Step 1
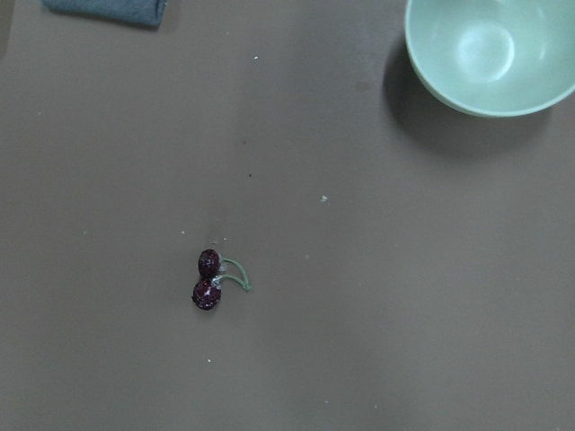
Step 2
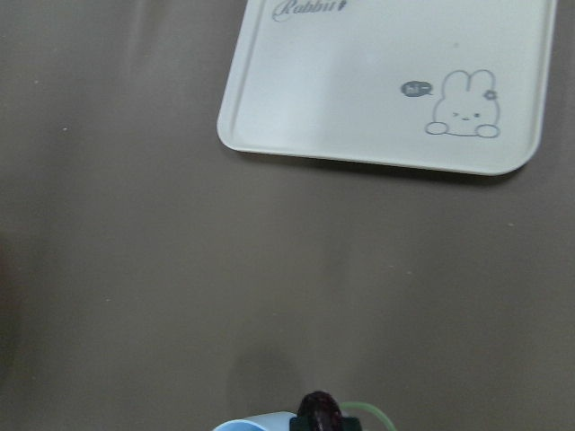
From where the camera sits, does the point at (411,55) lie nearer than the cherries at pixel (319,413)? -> no
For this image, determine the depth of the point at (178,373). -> 0.417 m
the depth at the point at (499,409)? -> 0.307 m
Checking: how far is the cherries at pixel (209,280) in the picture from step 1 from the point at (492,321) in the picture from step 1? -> 0.237 m
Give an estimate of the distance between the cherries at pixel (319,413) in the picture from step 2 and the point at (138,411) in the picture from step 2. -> 0.329 m
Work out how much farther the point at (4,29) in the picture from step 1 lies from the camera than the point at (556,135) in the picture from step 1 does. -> 0.066 m
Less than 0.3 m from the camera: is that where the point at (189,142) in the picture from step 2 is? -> no
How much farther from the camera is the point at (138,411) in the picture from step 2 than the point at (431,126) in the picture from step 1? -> 0.080 m
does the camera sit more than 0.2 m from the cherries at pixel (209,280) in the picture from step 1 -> yes
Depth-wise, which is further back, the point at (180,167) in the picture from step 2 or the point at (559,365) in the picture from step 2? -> the point at (180,167) in the picture from step 2
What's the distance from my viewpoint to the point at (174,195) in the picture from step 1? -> 0.375 m
